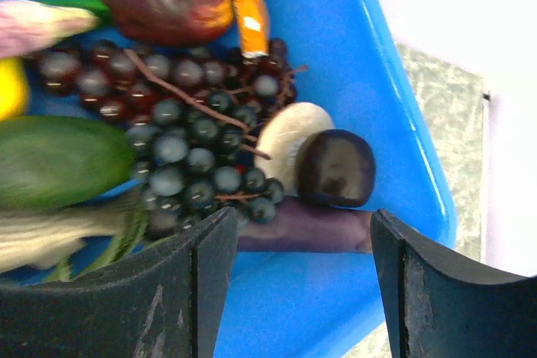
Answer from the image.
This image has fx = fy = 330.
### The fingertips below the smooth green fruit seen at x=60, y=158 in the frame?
Yes.

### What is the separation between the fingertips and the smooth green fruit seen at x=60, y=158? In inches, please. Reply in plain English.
The separation between the fingertips and the smooth green fruit seen at x=60, y=158 measures 6.0 inches.

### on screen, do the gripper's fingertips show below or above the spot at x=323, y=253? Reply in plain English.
In the photo, the gripper's fingertips are above the spot at x=323, y=253.

